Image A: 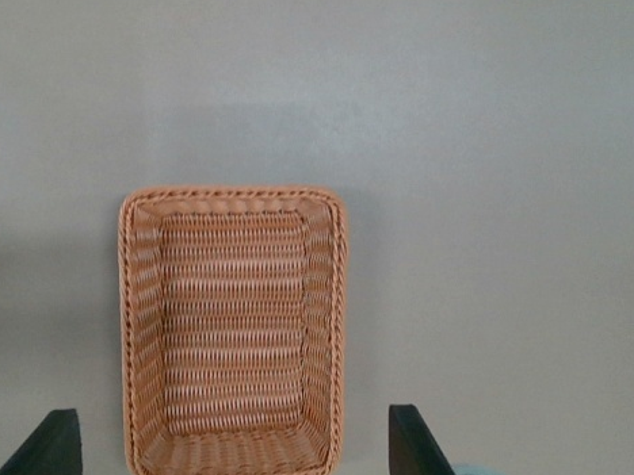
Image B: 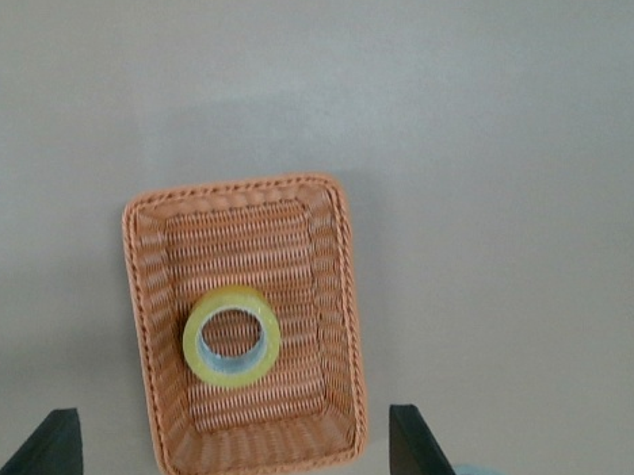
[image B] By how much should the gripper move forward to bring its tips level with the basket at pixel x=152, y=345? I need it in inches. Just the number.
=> 16.2
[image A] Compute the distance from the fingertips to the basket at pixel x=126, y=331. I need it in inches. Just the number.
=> 17.1
